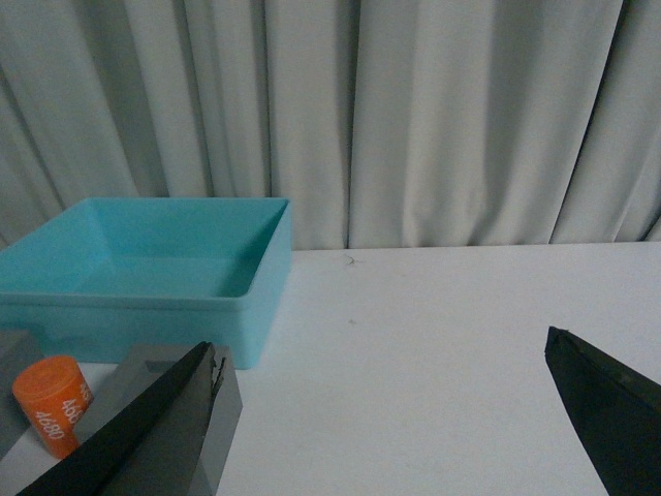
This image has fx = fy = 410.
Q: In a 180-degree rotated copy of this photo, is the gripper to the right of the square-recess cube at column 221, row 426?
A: no
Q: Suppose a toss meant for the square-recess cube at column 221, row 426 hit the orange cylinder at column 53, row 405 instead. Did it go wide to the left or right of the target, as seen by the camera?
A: left
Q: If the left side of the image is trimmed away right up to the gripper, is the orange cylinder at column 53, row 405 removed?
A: yes
